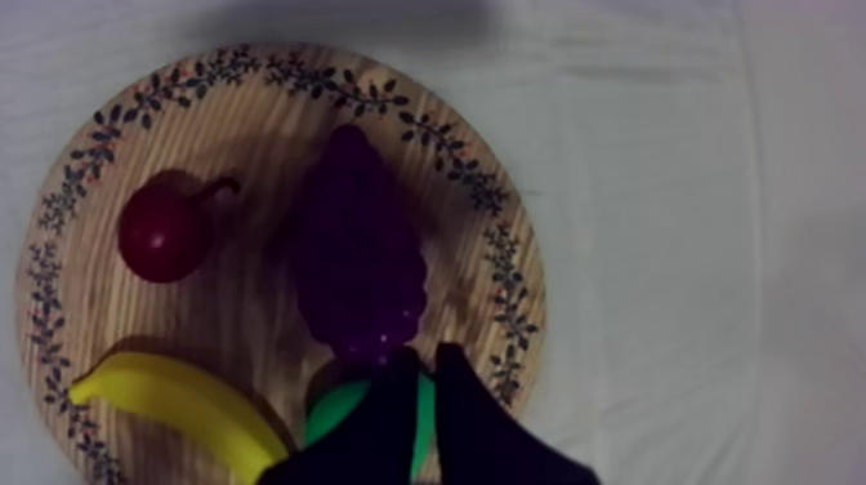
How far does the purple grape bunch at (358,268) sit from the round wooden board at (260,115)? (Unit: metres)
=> 0.096
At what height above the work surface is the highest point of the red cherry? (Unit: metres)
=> 0.040
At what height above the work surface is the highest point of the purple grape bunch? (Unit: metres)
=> 0.047
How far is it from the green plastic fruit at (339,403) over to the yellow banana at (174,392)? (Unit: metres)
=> 0.083
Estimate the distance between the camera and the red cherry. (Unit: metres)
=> 0.194
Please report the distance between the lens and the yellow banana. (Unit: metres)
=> 0.208
